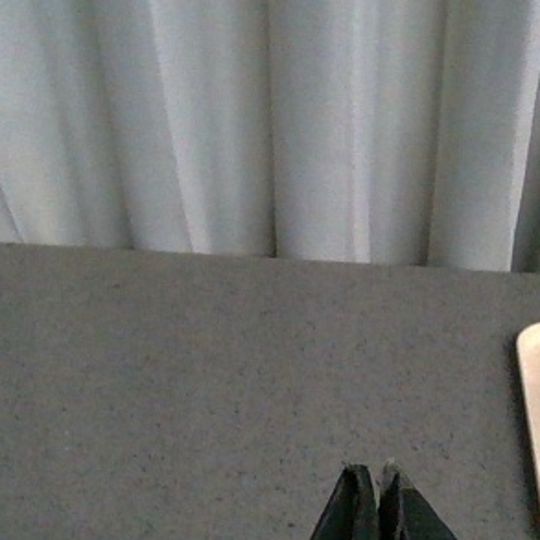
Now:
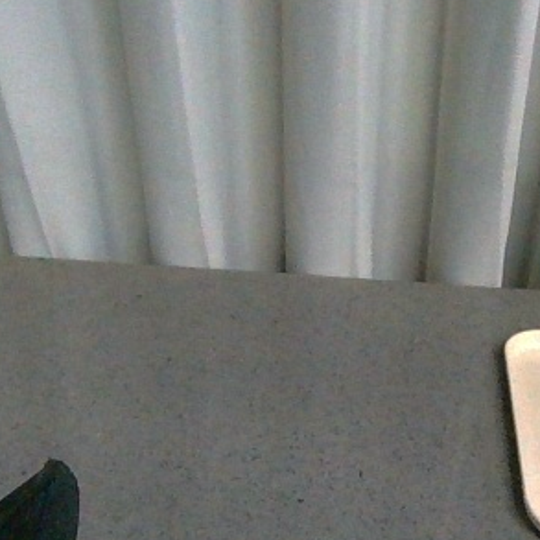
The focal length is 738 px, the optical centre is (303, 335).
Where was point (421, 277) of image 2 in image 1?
[423, 255]
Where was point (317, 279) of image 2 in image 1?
[310, 264]
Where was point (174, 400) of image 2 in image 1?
[151, 407]
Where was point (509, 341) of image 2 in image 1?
[521, 335]
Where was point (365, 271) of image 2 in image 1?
[363, 250]
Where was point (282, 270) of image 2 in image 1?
[273, 251]
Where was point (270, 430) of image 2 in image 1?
[257, 440]
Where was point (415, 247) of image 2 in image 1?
[416, 229]
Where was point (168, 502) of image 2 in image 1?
[143, 528]
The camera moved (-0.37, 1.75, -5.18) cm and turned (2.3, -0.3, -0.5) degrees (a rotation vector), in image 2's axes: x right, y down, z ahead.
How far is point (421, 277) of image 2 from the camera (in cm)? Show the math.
In image 1: (423, 255)
Lens distortion: small
With the camera's turn undone = (423, 255) rotated by (-2.3, 0.3, 0.5) degrees = (427, 286)
Disparity in y = 286 - 277 = 9 px, too small to triangulate
Estimated depth: about 70.3 cm
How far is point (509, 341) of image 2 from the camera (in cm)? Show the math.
In image 1: (521, 335)
Lens distortion: small
With the camera's turn undone = (521, 335) rotated by (-2.3, 0.3, 0.5) degrees = (525, 367)
Disparity in y = 367 - 341 = 26 px
Pixels from centre = 367 - 335 = 32 px
Depth = (focal length * move down - pixels from centre * move ahead) / disparity = (738 * 1.75 - 32 * (-5.18)) / 26 = (1291.5 - (-165.76)) / 26 = 1457.26 / 26 = 56.0 cm
